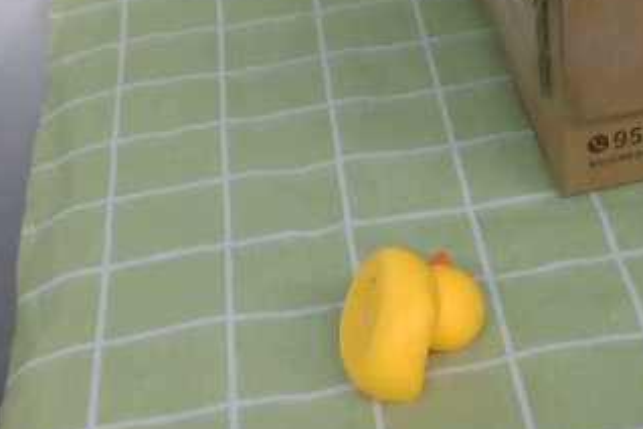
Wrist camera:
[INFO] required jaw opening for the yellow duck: 5 centimetres
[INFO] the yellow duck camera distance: 40 centimetres
